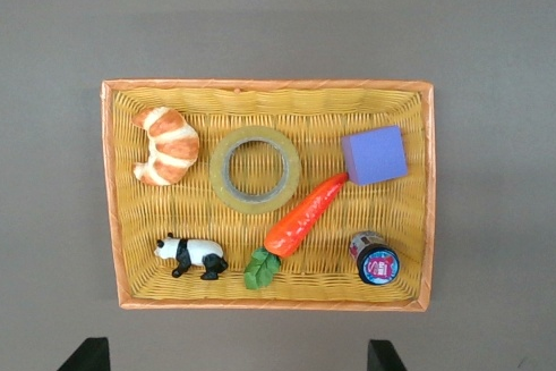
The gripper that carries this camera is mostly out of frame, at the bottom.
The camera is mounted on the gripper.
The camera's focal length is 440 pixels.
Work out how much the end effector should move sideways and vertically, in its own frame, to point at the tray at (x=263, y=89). right 0.006m, up 0.161m
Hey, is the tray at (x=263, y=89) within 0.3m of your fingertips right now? no
